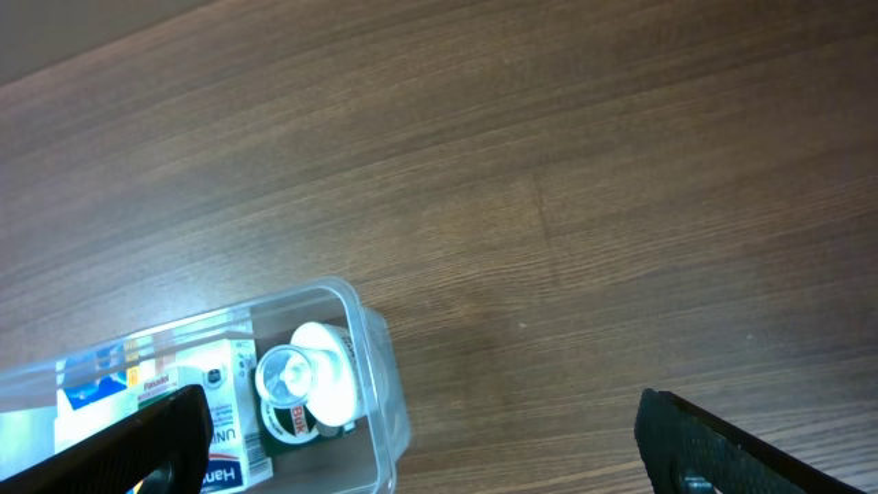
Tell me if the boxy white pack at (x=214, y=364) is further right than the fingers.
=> no
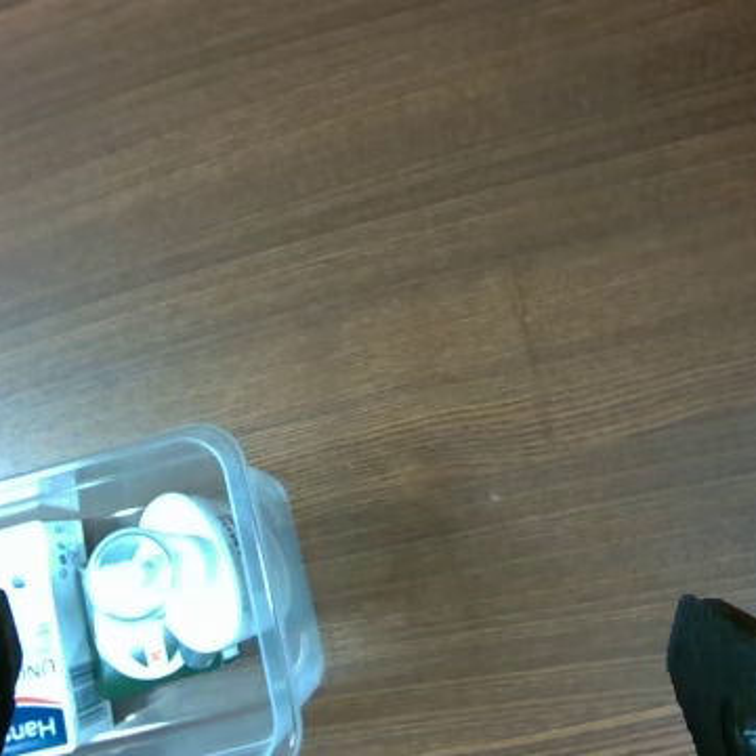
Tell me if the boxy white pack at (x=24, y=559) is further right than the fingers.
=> no
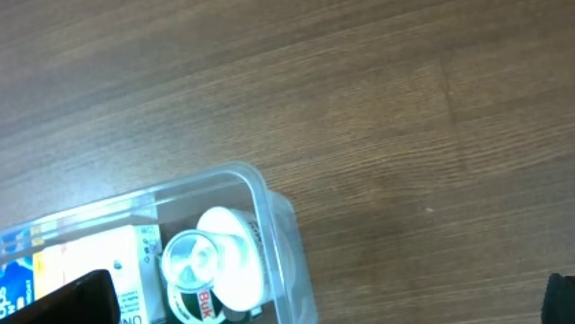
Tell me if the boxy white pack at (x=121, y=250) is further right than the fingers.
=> no
